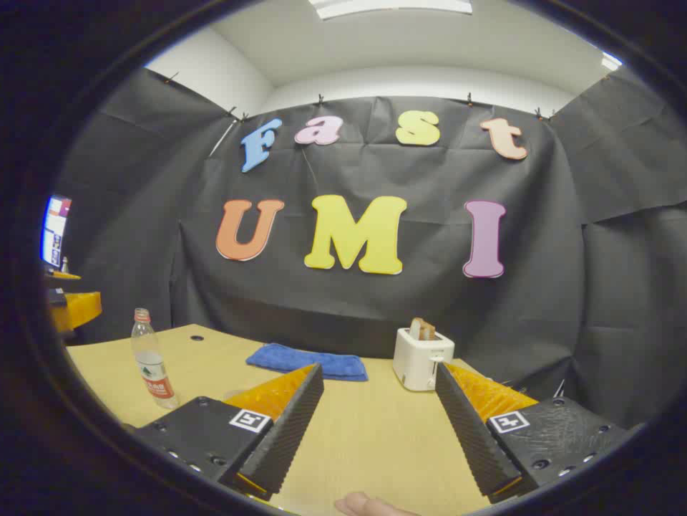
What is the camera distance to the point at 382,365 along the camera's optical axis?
27.16 inches

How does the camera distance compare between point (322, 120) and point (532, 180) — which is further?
point (322, 120)

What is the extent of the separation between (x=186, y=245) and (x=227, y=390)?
2.823ft

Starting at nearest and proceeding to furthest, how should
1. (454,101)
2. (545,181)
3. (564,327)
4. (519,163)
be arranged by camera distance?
(564,327) → (545,181) → (519,163) → (454,101)

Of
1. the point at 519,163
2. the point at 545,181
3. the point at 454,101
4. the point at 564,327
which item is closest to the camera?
the point at 564,327

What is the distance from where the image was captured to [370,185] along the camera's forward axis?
0.860m

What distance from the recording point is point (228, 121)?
1200 millimetres

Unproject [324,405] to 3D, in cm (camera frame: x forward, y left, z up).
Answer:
(42.7, 6.1, -37.8)

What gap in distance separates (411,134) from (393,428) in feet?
3.877

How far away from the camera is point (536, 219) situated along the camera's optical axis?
0.597 m

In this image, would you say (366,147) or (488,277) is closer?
(488,277)

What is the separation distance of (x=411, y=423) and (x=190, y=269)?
1109 mm

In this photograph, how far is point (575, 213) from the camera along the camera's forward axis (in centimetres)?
51.5

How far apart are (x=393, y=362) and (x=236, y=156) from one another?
1360 mm

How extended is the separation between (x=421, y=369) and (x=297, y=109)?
1.558m

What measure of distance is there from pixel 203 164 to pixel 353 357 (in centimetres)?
138.9

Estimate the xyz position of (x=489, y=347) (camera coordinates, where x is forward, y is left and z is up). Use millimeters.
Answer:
(627, -490, -355)

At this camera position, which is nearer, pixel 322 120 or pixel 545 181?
pixel 545 181

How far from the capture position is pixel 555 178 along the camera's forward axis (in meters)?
0.566

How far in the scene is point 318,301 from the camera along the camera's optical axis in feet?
2.616

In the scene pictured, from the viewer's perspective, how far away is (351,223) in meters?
0.842

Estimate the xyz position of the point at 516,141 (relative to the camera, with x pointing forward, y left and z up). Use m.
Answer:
(0.683, -0.728, 0.605)

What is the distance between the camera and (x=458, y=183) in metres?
0.762
